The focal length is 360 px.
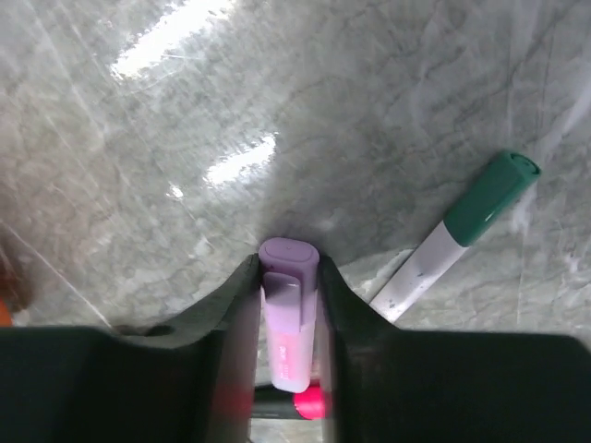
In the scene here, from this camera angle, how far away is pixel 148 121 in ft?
0.386

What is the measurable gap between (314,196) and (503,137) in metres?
0.061

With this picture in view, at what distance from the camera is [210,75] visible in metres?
0.104

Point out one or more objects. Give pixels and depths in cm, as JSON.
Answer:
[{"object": "green cap", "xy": [462, 231], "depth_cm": 11.6}, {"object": "lilac marker", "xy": [288, 318], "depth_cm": 15.1}]

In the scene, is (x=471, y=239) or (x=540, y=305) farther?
(x=540, y=305)

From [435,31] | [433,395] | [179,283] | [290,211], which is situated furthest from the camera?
[179,283]

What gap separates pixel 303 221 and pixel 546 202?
0.080 m

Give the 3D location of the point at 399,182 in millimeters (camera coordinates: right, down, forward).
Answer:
(32, -12, 118)

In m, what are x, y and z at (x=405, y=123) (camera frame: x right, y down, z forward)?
(0.030, -0.028, 0.104)

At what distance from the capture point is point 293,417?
0.764ft

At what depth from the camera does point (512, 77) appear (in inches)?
3.59

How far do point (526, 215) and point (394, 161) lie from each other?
4.8cm

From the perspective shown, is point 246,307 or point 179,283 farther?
point 179,283

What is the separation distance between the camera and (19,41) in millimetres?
106

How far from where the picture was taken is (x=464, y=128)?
102mm

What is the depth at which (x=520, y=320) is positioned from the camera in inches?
6.11

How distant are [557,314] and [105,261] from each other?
205 mm

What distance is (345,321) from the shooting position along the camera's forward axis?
81 millimetres
